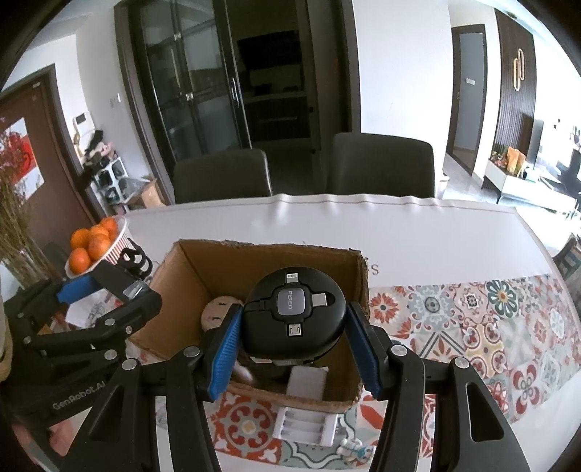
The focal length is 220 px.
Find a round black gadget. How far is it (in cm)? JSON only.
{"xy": [293, 318], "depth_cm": 9.9}
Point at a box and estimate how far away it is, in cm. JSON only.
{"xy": [196, 272], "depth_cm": 30.6}
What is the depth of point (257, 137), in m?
3.003
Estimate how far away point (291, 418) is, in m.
0.223
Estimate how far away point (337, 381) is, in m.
0.257
